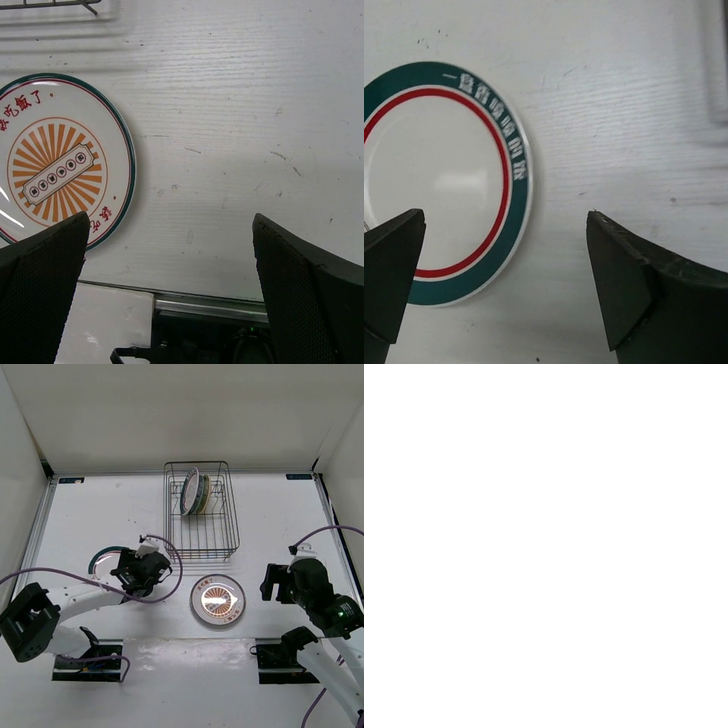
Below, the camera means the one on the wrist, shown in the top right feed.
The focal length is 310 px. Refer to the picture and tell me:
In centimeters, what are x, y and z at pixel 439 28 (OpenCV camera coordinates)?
(-8.4, -12.1, 23.7)

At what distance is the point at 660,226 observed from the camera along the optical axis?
193 mm

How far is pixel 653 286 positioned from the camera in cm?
8.0

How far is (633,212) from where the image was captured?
19.7cm

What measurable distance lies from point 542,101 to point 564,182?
0.058m

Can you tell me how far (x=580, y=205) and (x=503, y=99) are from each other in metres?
0.086

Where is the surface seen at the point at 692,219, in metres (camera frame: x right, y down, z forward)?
(0.085, 0.022, 0.189)

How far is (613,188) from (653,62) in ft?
0.268

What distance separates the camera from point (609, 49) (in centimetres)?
20.5

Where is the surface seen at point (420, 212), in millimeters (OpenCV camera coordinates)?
(-59, 14, 141)

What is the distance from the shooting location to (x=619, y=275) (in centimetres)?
10.4

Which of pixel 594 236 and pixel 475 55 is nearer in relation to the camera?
pixel 594 236

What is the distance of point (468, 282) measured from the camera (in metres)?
0.207

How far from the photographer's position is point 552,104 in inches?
8.34

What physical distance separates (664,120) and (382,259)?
170 mm

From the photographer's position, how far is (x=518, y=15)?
221 mm

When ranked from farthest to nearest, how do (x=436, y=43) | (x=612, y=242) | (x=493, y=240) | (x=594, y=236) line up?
1. (x=436, y=43)
2. (x=493, y=240)
3. (x=594, y=236)
4. (x=612, y=242)

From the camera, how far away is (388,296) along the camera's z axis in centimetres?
10.5

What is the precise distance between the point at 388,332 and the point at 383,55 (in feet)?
0.756

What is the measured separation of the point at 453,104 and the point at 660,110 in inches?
5.62

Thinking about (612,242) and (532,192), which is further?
(532,192)

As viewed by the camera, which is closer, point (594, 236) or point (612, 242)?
point (612, 242)

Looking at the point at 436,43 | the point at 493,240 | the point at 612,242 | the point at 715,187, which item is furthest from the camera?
the point at 436,43
